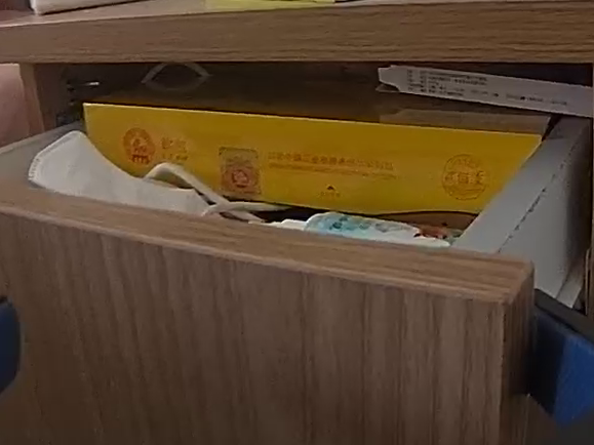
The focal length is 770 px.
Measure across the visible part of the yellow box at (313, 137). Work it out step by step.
Physical size ≈ 6.6 cm
Opposite edges: (307, 206), (318, 87)
Apparent size = sqrt((318 - 307)^2 + (206 - 87)^2) = 120 px
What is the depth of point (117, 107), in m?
0.448
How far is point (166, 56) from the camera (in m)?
0.386
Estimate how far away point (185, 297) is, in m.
0.133
